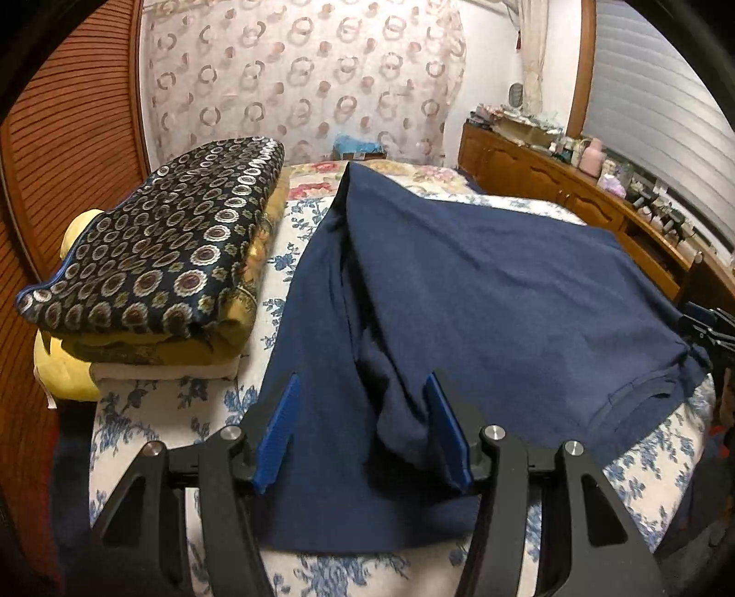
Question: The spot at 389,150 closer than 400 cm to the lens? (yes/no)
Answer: Yes

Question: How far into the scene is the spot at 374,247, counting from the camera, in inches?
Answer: 7.8

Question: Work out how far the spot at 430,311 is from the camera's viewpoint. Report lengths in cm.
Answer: 17.2

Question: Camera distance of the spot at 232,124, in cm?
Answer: 146.4

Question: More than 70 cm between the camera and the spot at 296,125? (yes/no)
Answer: Yes

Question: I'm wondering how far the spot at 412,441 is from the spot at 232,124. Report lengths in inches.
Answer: 81.7

